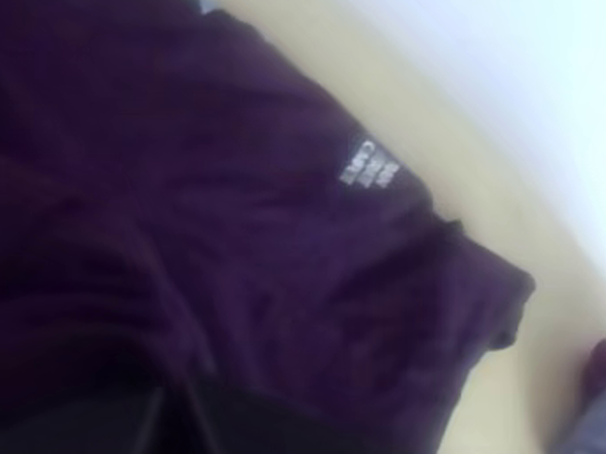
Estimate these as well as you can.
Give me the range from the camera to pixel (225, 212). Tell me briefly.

About 28.3 centimeters from the camera.

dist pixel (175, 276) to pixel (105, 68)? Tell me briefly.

It comes to 11.1 centimeters.

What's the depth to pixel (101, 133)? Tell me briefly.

25.6 centimeters, roughly.

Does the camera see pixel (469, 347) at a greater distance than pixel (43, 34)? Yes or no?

yes

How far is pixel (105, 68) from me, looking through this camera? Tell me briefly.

It's about 27.6 centimeters away.

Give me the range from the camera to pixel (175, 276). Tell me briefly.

24.8 centimeters, roughly.

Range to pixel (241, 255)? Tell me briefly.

Roughly 27.6 centimeters.

